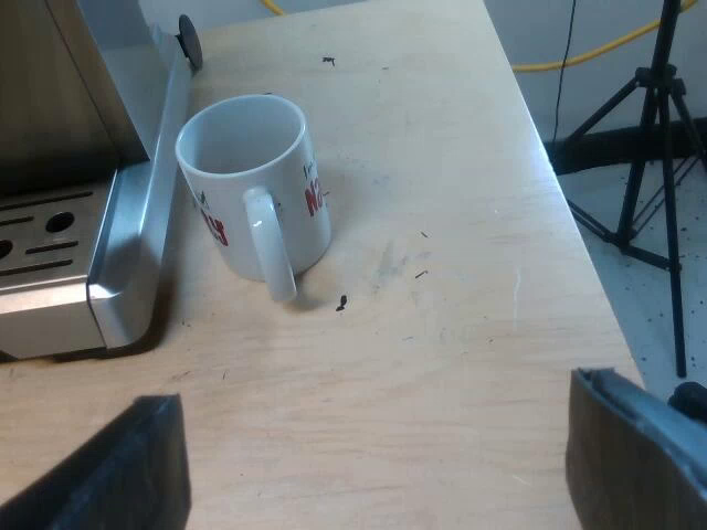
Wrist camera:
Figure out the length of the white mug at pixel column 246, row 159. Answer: about 12.2 centimetres
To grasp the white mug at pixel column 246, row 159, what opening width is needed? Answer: about 7.8 centimetres
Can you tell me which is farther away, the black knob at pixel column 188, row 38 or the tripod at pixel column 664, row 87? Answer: the tripod
